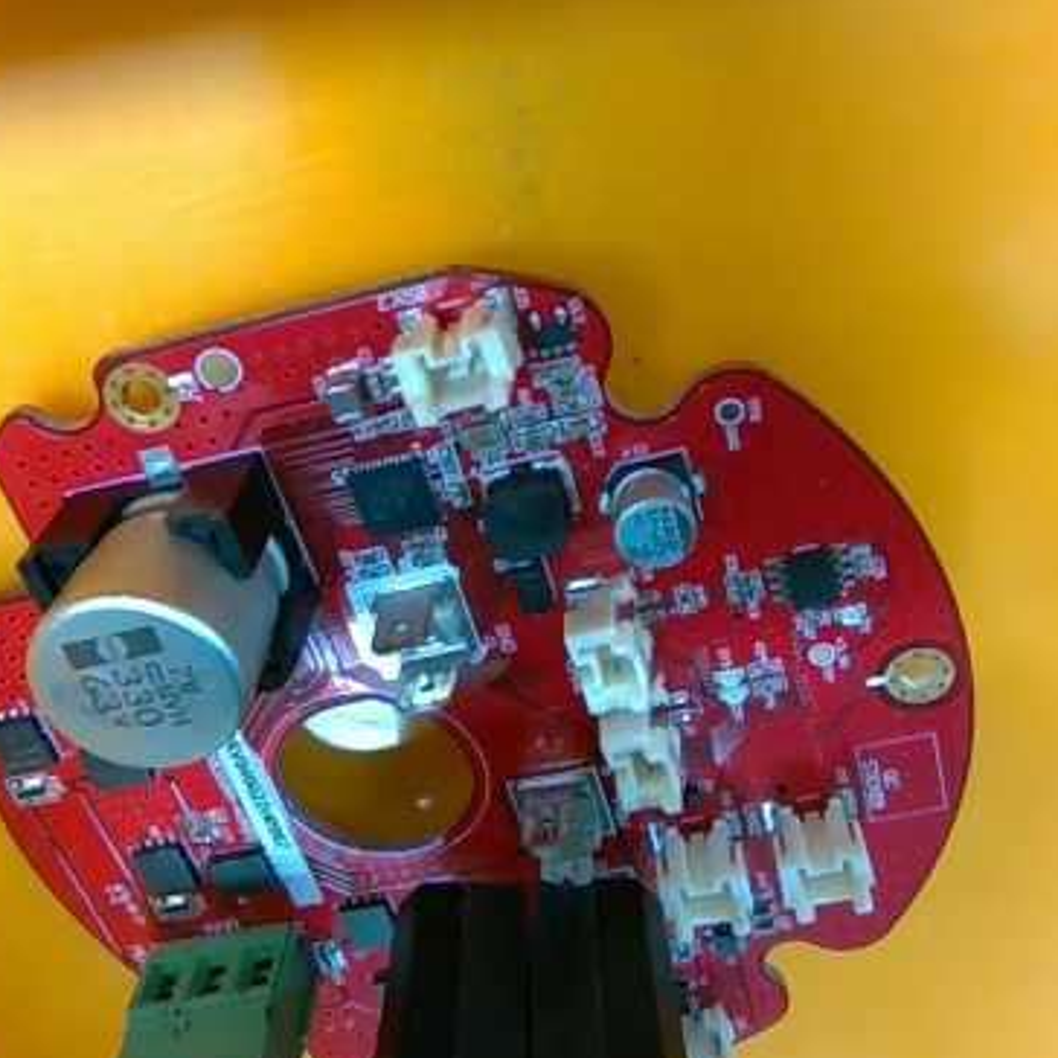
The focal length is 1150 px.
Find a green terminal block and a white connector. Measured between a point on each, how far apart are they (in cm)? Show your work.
Green terminal block: pixel (213, 1024), depth: about 10.8 cm
White connector: pixel (460, 347), depth: about 9.0 cm
Difference across the image: about 6.9 cm
Depth difference = 10.8 - 9.0 = 1.8 cm
Distance = sqrt(difference across the image^2 + depth difference^2) = sqrt(6.9^2 + 1.8^2) = 7.1 cm
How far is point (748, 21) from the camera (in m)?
0.092
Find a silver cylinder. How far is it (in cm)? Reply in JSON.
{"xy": [152, 637], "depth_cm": 8.1}
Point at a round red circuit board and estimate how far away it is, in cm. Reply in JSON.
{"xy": [742, 637], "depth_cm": 10.4}
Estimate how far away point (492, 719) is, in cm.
10.7
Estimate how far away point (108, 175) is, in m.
0.090
